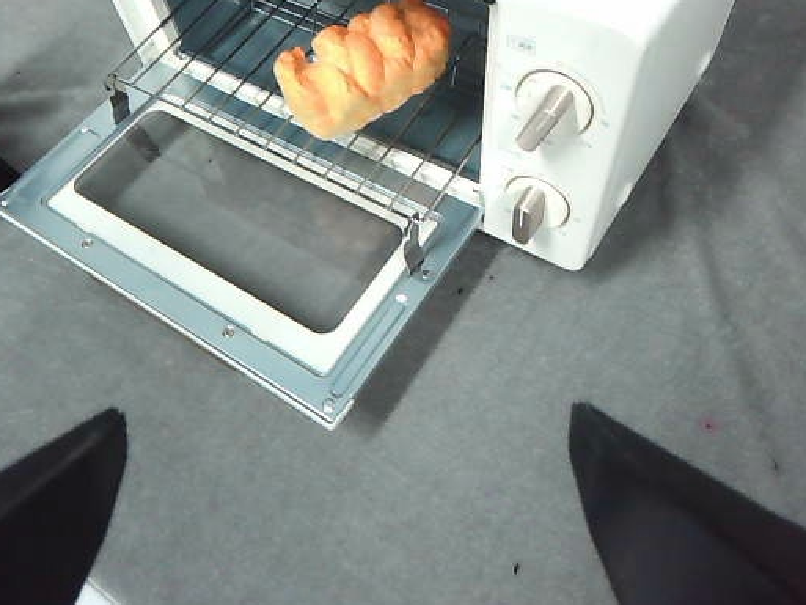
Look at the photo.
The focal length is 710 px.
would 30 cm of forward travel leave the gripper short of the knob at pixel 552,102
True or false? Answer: false
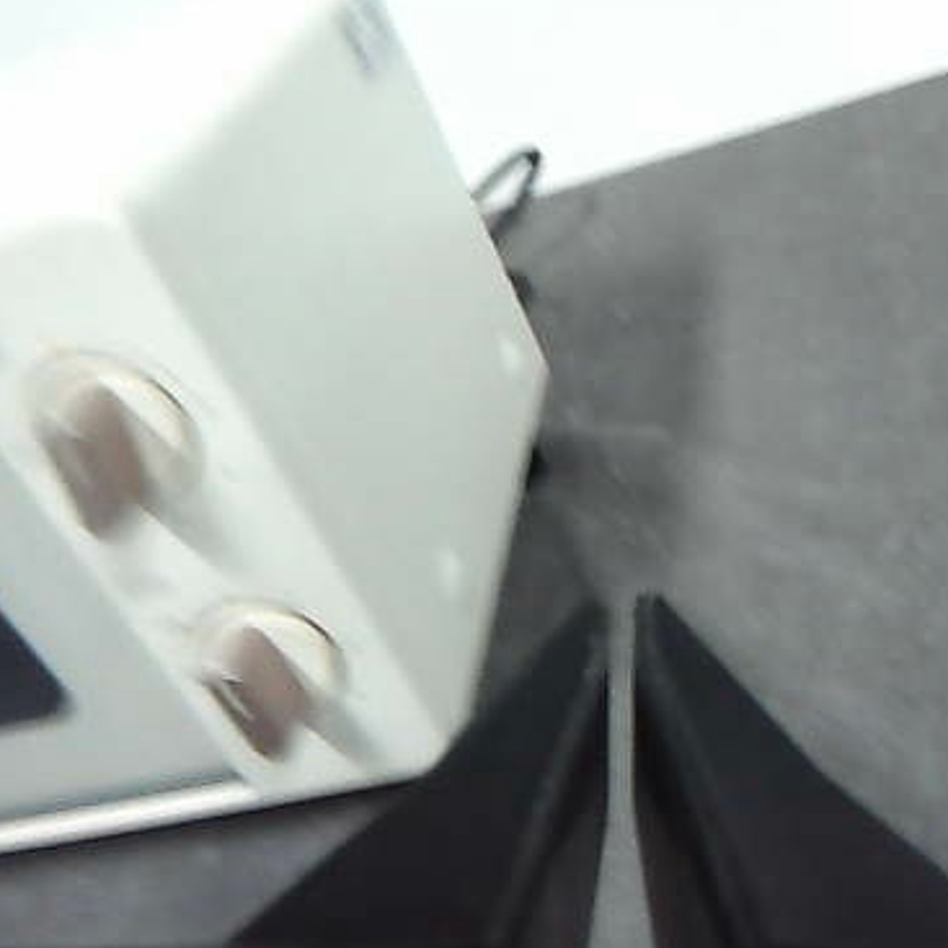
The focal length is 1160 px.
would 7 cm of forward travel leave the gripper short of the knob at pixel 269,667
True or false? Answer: true
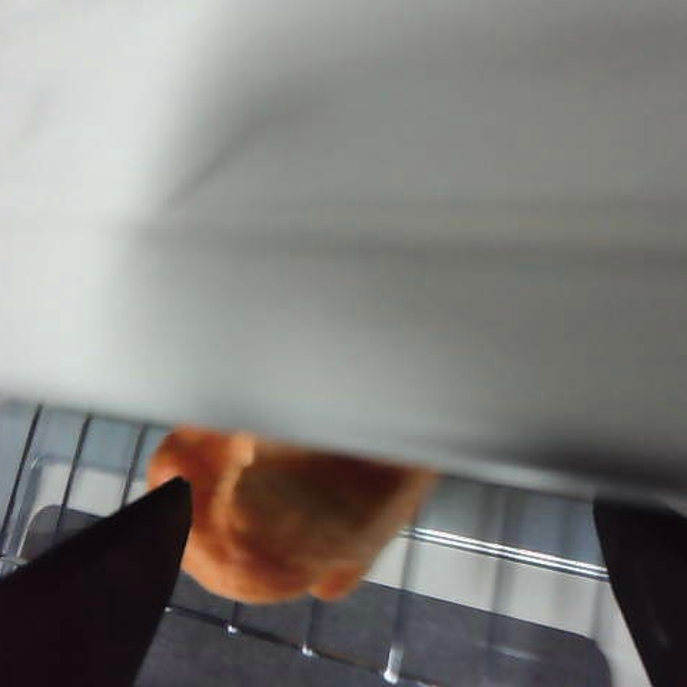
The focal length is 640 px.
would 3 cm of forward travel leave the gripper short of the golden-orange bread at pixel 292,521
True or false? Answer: false
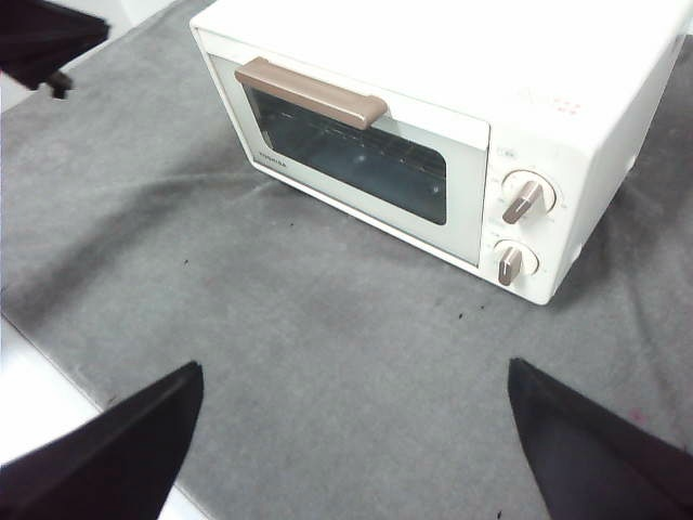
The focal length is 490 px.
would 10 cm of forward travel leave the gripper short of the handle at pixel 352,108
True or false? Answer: true
